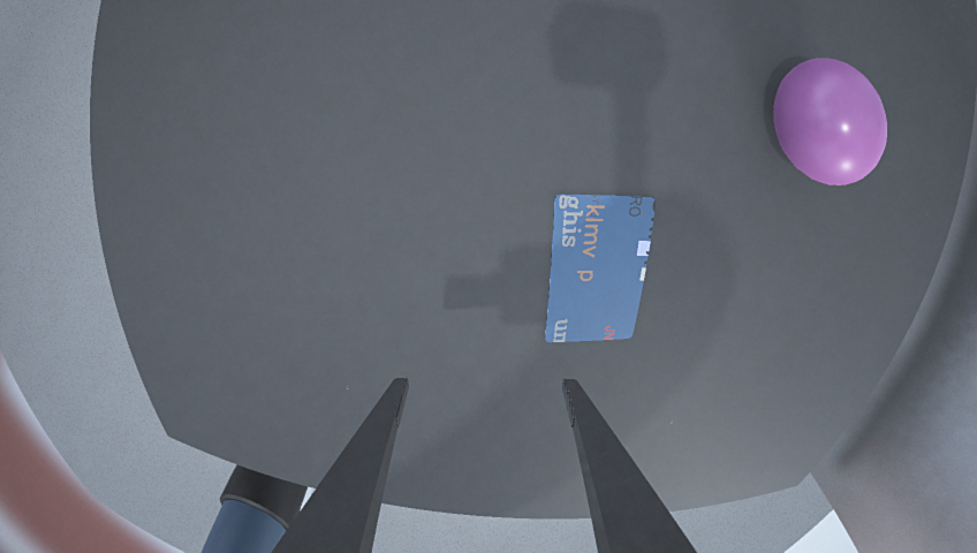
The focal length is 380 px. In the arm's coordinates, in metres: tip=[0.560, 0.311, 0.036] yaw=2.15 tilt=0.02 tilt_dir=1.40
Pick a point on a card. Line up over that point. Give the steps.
Card: at (597, 266)
Spot straight below the gripper: (484, 310)
Gap right in the image ≈ 0.059 m
Gap up in the image ≈ 0.027 m
Image right, in the arm's axes = (cos(yaw), sin(yaw)) = (cos(2.15), sin(2.15)) = (-0.547, 0.837)
Image up, in the arm's axes = (-sin(yaw), cos(yaw)) = (-0.837, -0.547)
Move = gap right * image right + gap up * image up = 0.059 * (-0.547, 0.837) + 0.027 * (-0.837, -0.547) = (-0.055, 0.035) m
New position = tip + move = (0.560, 0.311) + (-0.055, 0.035) = (0.505, 0.346) m
Distance to move = sqrt((-0.055)^2 + 0.035^2) = 0.065 m
Lined up already (within 0.02 m)? 0.065 >= 0.02, so no
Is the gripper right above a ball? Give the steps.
Ball: at (830, 121)
Spot straight below the gripper: (484, 310)
Gap right in the image ≈ 0.150 m
Gap up in the image ≈ 0.122 m
Image right, in the arm's axes = (cos(yaw), sin(yaw)) = (cos(2.15), sin(2.15)) = (-0.547, 0.837)
Image up, in the arm's axes = (-sin(yaw), cos(yaw)) = (-0.837, -0.547)
Move = gap right * image right + gap up * image up = 0.150 * (-0.547, 0.837) + 0.122 * (-0.837, -0.547) = (-0.184, 0.059) m
New position = tip + move = (0.560, 0.311) + (-0.184, 0.059) = (0.376, 0.370) m
Distance to move = sqrt((-0.184)^2 + 0.059^2) = 0.193 m
Lined up (within 0.02 m)? 0.193 >= 0.02, so no
